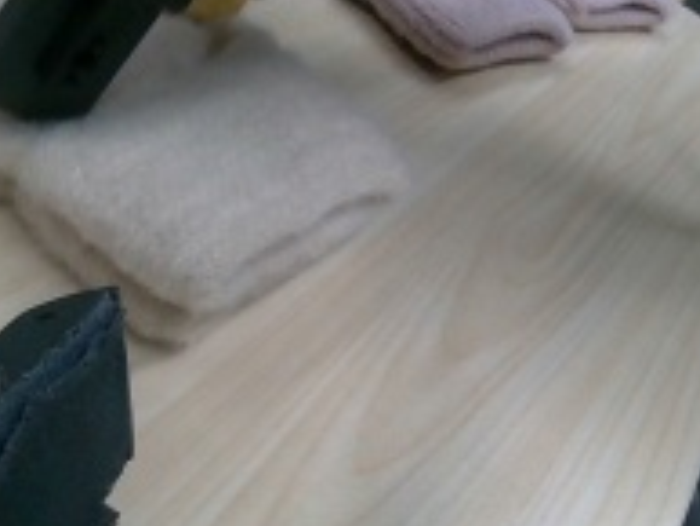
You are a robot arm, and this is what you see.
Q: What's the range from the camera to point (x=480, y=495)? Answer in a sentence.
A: Point (x=480, y=495) sits about 16.9 cm away.
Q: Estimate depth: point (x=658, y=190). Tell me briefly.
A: Estimated at 28.1 cm.
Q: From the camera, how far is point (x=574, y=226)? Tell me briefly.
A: Estimated at 24.9 cm.
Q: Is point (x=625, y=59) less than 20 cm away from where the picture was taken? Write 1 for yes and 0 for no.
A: 0
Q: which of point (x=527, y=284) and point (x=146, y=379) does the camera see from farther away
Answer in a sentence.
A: It would be point (x=527, y=284).
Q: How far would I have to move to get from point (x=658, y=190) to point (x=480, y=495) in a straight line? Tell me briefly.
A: Approximately 15.9 cm.
